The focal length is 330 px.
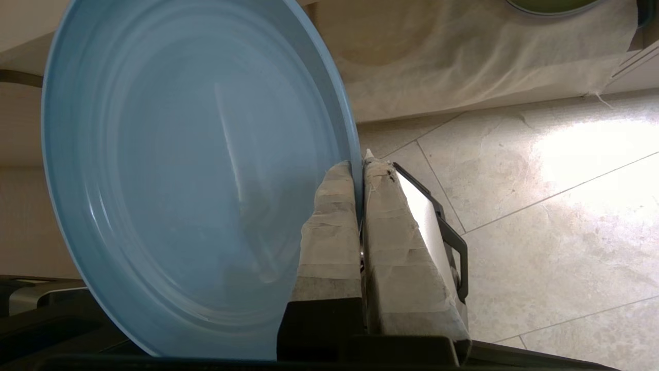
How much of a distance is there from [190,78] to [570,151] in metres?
1.031

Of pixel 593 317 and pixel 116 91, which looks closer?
pixel 116 91

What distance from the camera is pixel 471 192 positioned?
100.4cm

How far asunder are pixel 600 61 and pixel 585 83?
87 mm

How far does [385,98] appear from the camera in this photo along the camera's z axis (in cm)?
69.8

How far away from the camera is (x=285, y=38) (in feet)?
0.469

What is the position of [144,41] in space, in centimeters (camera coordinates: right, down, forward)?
(-9.6, -7.4, 16.8)

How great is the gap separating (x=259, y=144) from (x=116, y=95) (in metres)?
0.090

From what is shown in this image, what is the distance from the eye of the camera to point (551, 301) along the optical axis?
36.47 inches

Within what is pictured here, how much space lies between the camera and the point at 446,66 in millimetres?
601

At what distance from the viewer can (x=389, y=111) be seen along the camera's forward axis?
2.528 feet

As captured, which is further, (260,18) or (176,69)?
(176,69)

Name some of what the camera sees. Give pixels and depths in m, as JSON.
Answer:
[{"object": "tiled floor", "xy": [540, 216], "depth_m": 0.932}]

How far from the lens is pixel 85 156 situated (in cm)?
19.5

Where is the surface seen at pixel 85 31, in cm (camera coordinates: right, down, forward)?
(-12.3, -7.7, 16.3)

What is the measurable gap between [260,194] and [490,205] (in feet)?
3.141

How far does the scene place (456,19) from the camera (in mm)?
568

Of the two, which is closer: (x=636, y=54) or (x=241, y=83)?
(x=241, y=83)
